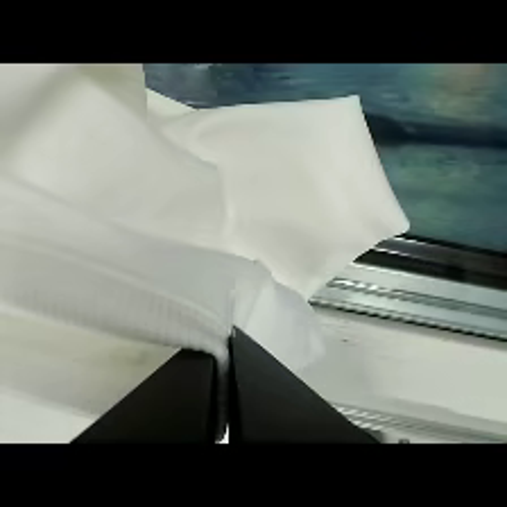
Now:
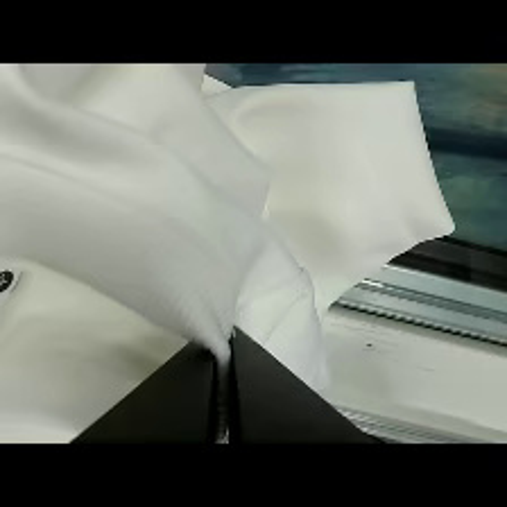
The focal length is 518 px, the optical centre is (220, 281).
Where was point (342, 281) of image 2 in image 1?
[311, 281]
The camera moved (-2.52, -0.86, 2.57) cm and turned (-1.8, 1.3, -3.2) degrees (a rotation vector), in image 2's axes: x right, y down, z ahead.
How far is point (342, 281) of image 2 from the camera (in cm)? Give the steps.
In image 1: (311, 281)
Lens distortion: small
Corrected for the turn = (311, 281) rotated by (1.8, -1.3, 3.2) degrees = (299, 269)
Shift in x = 299 - 342 = -43 px
Pixels from centre = 299 - 220 = 79 px
Depth = (focal length · move right - pixels from centre · move ahead) / shift = (518 · (-2.52) - 79 · 2.57) / (-43) = (-1305.36 - 203.03) / (-43) = -1508.39 / (-43) = 35.1 cm
